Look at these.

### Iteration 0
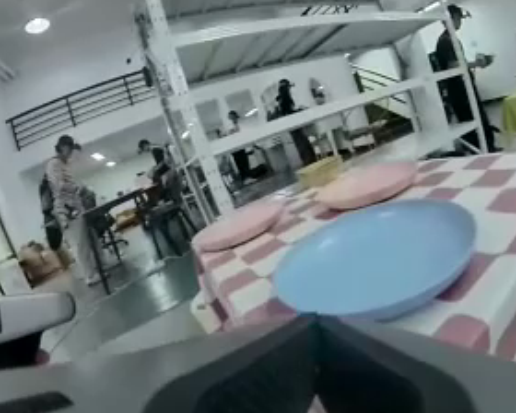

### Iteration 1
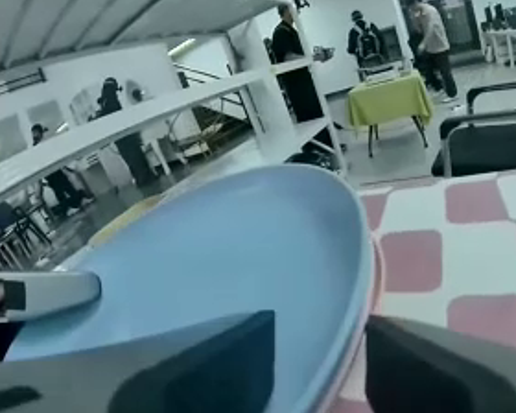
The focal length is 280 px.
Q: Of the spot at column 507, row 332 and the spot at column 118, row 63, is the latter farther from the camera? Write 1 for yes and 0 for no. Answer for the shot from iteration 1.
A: 1
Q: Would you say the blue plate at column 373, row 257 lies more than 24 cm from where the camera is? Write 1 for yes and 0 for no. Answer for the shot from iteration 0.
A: 1
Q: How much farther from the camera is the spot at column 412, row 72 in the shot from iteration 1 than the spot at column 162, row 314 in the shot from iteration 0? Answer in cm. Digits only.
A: 29.7
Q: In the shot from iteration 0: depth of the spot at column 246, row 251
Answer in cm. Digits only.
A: 58.1
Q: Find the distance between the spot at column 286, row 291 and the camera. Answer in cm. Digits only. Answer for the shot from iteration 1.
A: 15.3
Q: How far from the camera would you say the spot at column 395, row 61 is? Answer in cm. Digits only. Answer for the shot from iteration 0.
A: 206.6
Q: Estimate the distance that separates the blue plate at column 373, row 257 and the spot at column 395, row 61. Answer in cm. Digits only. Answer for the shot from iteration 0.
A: 244.5
